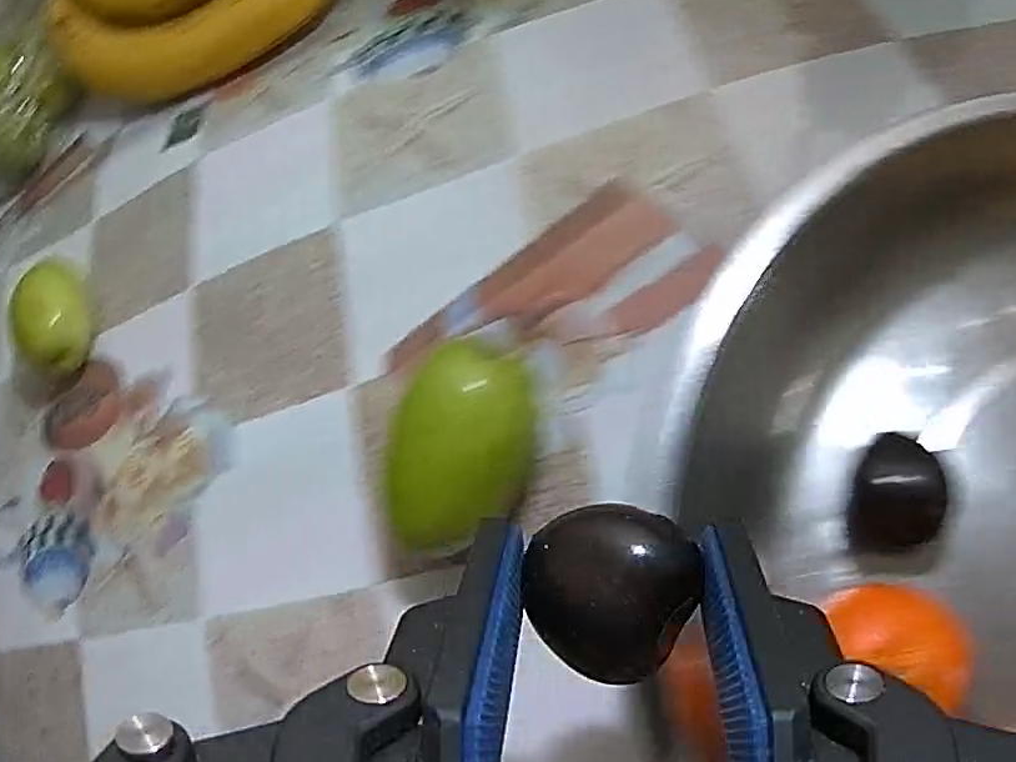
Which of the orange @ (901, 642) or the dark plum would come nearer the other if slid rightward in the camera's view?
Answer: The dark plum
A speaker who always confuses left and right asks for 'the right one' of the orange @ (901, 642) and the dark plum in this picture. Which do they actually want, the dark plum or the orange @ (901, 642)?
Answer: The dark plum
